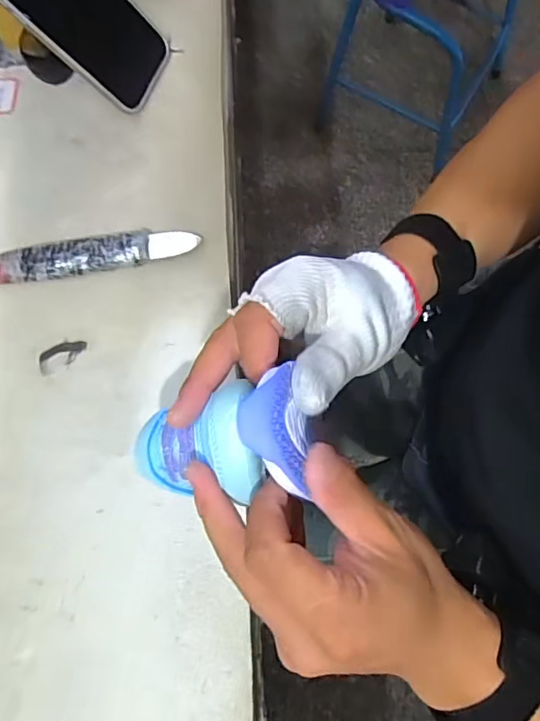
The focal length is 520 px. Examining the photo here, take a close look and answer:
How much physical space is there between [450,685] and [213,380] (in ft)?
0.637

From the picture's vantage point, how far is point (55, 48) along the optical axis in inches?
16.29

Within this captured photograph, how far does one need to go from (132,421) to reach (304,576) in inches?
8.91

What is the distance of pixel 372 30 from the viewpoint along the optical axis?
133.5 centimetres

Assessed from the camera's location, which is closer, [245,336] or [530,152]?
[245,336]

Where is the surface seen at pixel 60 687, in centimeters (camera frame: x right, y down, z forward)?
(-13.8, 22.1, 36.0)

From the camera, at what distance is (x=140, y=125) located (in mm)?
459

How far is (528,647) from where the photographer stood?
0.255 m

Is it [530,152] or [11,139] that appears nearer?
[530,152]

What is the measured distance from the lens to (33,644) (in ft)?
1.207

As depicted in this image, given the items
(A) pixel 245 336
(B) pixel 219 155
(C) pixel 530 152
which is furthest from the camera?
(B) pixel 219 155

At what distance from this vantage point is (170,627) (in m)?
0.369

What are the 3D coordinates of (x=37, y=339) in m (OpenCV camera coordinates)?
(-0.178, -0.016, 0.420)

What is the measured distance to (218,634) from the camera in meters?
0.367

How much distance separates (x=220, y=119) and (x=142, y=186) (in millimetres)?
94

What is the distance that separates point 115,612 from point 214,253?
0.910ft

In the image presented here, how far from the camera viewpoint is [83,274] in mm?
425

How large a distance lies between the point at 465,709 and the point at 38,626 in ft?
0.929

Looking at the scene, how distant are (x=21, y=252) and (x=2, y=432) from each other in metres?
0.141

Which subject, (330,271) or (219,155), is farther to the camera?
(219,155)

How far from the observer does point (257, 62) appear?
51.62 inches

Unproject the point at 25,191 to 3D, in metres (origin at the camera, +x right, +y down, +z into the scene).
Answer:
(-0.200, -0.141, 0.450)

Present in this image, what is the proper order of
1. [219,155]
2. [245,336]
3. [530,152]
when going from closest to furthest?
[245,336] → [530,152] → [219,155]
